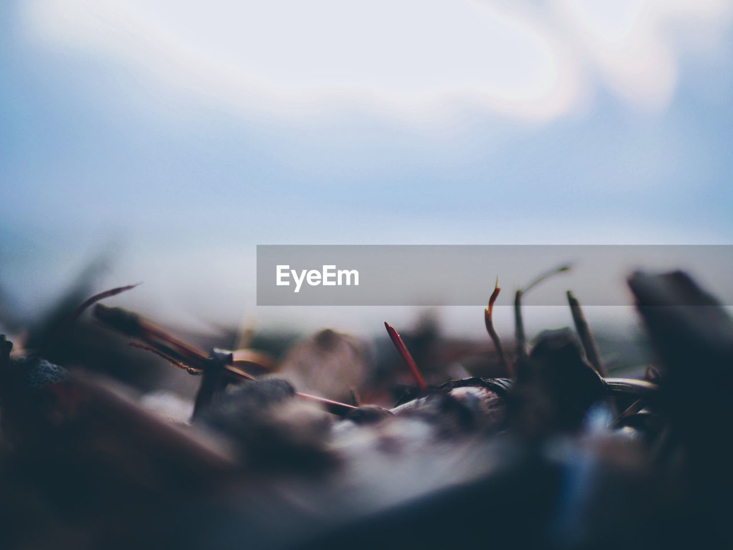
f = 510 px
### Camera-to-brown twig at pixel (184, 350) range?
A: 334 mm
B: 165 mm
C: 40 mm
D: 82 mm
D: 82 mm

